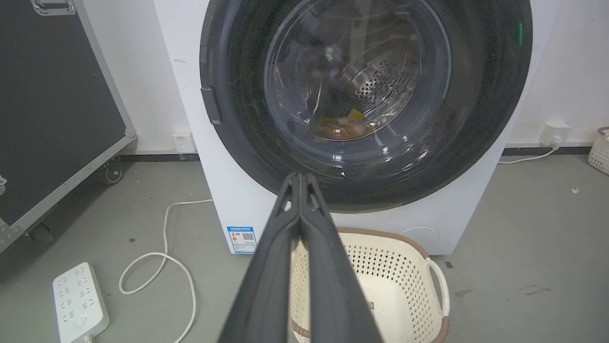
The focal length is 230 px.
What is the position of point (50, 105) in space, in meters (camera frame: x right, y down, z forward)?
(-0.816, -0.196, 0.708)

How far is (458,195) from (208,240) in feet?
2.326

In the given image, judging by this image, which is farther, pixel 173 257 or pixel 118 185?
pixel 118 185

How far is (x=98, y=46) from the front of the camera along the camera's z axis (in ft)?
2.854

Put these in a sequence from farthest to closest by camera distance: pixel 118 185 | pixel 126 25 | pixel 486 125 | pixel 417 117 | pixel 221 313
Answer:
1. pixel 118 185
2. pixel 126 25
3. pixel 221 313
4. pixel 417 117
5. pixel 486 125

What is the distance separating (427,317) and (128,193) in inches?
44.98

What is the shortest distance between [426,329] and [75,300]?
2.748 ft

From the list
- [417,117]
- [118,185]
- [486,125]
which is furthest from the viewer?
[118,185]

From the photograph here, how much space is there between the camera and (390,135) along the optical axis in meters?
0.465

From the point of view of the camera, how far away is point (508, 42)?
30.5 centimetres

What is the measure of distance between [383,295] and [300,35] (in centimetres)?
60.0

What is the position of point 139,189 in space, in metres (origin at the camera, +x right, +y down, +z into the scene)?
(-0.712, 0.103, 0.998)

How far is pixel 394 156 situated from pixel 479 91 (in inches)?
6.58

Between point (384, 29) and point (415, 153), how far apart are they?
0.712ft

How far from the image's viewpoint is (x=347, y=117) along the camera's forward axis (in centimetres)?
46.0

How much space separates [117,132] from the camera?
39.15 inches

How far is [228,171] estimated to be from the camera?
49.8 centimetres

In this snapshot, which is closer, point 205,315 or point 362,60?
point 362,60

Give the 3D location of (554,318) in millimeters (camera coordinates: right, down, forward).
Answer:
(583, 353, 492)

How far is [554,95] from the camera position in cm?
87.8

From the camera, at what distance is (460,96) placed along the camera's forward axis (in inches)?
14.35

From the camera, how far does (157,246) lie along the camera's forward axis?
2.427 feet
